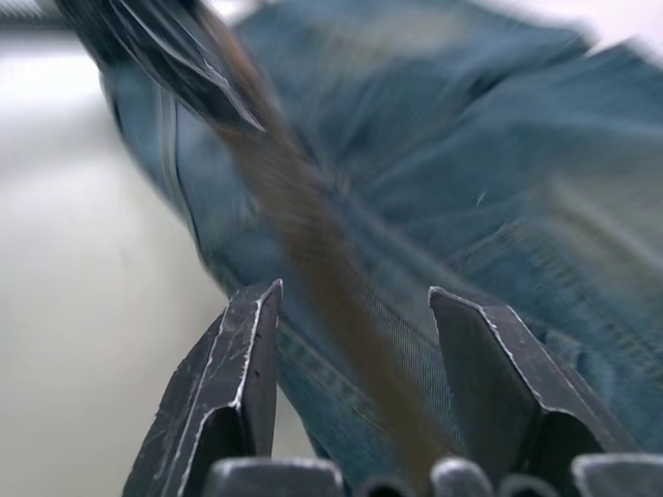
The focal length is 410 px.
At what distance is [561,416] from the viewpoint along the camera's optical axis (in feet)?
0.191

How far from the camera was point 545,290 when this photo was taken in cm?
21.0

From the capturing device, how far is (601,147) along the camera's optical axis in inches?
10.98

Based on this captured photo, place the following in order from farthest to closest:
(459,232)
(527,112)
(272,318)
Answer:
(527,112) → (459,232) → (272,318)

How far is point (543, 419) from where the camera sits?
0.059 meters

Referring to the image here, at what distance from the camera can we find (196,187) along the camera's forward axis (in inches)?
9.04

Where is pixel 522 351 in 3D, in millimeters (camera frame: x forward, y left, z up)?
(68, -32, -18)

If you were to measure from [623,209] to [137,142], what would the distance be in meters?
0.327

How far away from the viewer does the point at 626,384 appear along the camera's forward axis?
18.4cm

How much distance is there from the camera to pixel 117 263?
24.2cm

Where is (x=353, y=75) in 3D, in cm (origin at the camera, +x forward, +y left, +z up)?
(33.9, -1.9, 14.4)

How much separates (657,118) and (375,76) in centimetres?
21.5

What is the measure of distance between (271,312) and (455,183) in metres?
0.201

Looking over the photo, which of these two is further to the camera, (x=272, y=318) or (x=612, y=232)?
(x=612, y=232)

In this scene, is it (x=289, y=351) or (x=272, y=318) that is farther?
(x=289, y=351)

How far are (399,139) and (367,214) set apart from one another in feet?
0.246

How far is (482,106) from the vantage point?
0.305 metres

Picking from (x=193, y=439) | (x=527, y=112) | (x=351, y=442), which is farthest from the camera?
(x=527, y=112)

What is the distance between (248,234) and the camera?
0.204m

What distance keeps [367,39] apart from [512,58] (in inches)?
5.09

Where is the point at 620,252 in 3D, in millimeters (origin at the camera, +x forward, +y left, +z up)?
(224, -162, -2)

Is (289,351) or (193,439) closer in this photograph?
(193,439)

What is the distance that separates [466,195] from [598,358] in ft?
0.368
